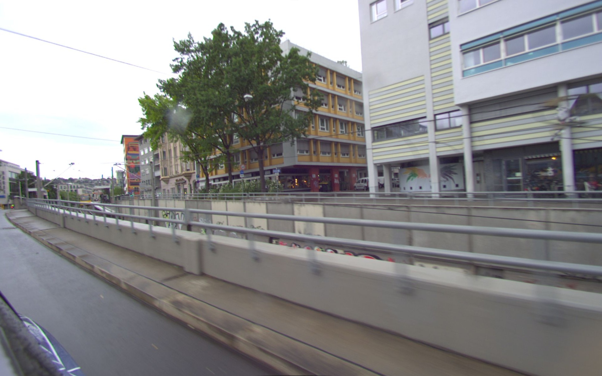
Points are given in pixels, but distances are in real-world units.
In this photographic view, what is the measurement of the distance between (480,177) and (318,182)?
21500 mm

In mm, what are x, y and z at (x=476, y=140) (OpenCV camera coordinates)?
(11355, -2824, 19752)

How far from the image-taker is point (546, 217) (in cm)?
857

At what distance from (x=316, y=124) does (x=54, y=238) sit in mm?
34954

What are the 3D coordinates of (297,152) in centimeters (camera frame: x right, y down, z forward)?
(8, -405, 3795)

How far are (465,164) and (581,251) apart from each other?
12.4 meters

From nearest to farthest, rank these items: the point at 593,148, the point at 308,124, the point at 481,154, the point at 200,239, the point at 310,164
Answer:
1. the point at 593,148
2. the point at 200,239
3. the point at 481,154
4. the point at 308,124
5. the point at 310,164

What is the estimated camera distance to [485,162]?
22392 millimetres

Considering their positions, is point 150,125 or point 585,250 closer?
point 585,250

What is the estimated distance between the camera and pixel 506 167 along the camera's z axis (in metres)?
19.5

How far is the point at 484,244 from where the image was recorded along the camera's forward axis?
9.54 metres

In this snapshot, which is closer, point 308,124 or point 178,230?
point 178,230

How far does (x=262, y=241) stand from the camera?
16809mm

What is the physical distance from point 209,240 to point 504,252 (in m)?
16.9

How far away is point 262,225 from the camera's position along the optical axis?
55.1 ft

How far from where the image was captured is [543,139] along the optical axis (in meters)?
17.5

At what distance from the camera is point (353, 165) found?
46808 mm

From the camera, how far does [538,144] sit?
18404 mm

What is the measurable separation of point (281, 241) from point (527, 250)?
10229mm

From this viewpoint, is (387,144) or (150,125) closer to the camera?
(387,144)

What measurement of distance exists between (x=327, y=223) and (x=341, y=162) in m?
32.6

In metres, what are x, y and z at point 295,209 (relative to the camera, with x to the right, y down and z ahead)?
(-0.05, 1.05, 15.04)

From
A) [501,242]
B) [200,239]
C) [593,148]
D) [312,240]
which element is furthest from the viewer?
[200,239]
